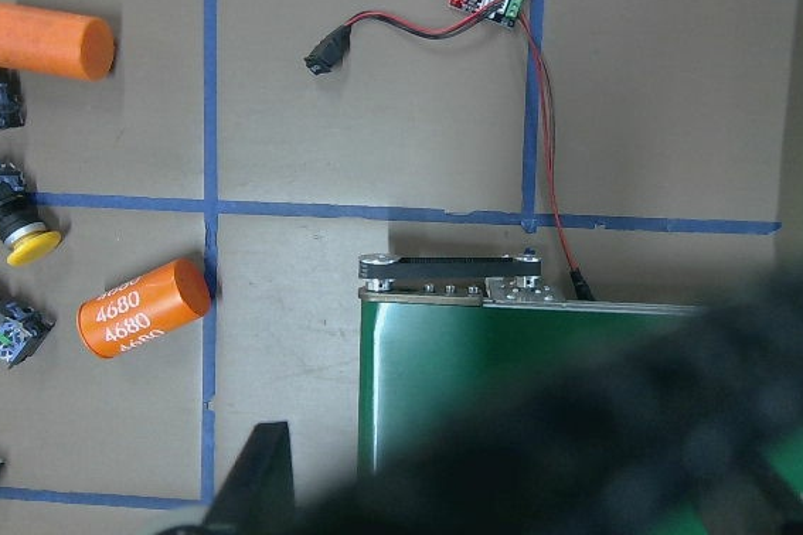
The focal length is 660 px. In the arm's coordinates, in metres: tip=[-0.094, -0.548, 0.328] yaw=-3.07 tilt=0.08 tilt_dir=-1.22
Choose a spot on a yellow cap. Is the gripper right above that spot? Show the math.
Yellow cap: pixel (36, 245)
Spot straight below the gripper: (485, 433)
Gap right in the image ≈ -0.312 m
Gap up in the image ≈ 0.017 m
Image right, in the arm's axes = (cos(yaw), sin(yaw)) = (cos(-3.07), sin(-3.07)) = (-0.997, -0.072)
Image up, in the arm's axes = (-sin(yaw), cos(yaw)) = (0.072, -0.997)
Move = gap right × image right + gap up × image up = -0.312 × (-0.997, -0.072) + 0.017 × (0.072, -0.997) = (0.312, 0.006) m
Target = tip + move = (-0.094, -0.548) + (0.312, 0.006) = (0.218, -0.542) m
Length of the move = √(0.312² + 0.006²) = 0.312 m
Lined up (within 0.02 m)? 0.312 ≥ 0.02, so no
